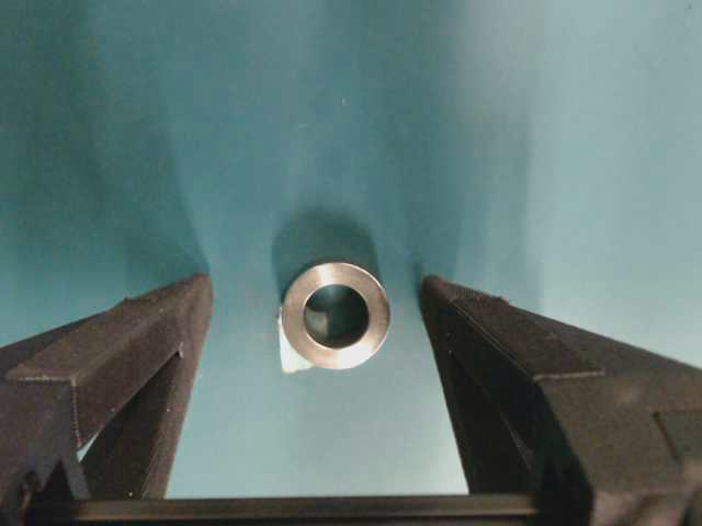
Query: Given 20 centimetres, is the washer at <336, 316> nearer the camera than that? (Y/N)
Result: Y.
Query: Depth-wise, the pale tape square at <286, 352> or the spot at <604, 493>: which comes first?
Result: The spot at <604, 493>.
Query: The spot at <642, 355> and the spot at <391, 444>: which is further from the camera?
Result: The spot at <391, 444>.
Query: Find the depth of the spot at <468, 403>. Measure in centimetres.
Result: 13.7 centimetres.
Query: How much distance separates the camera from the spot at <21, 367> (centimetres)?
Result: 9.6 centimetres.
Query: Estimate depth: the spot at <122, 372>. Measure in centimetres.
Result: 10.7 centimetres.
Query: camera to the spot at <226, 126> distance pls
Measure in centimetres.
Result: 14.5 centimetres.
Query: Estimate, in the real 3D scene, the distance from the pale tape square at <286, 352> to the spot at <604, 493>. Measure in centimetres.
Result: 9.1 centimetres.
